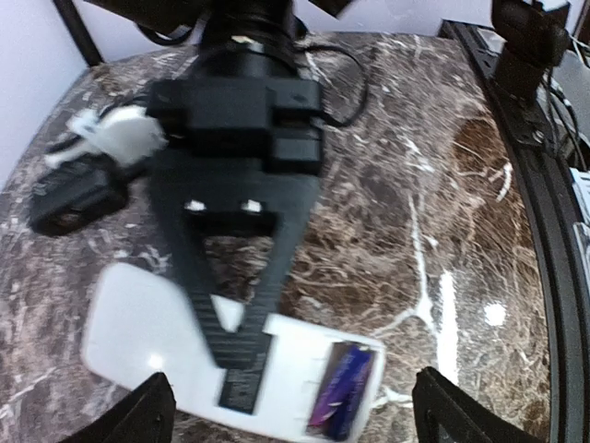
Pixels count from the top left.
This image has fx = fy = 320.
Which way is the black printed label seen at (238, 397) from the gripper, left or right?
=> left
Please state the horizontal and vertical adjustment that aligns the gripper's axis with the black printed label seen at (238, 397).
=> Go 0.9 in left and 1.0 in down.
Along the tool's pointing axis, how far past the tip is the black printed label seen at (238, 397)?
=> 0.5 in ahead.
